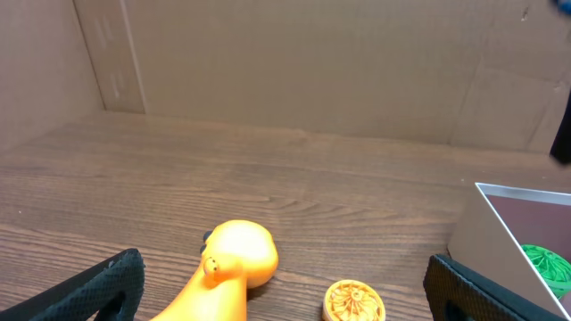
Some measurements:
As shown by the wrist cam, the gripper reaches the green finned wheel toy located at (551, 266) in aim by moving down.
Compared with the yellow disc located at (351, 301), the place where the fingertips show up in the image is higher.
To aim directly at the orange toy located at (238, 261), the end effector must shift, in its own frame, down.
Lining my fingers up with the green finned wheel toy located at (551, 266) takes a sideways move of 10.5 inches to the right.
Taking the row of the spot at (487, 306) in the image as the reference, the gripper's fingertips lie above it.
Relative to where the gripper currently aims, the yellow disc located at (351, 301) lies 2.2 inches to the right and 5.7 inches down.
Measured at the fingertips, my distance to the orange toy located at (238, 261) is 5.9 inches.
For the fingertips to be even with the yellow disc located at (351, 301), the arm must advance 3.9 inches.
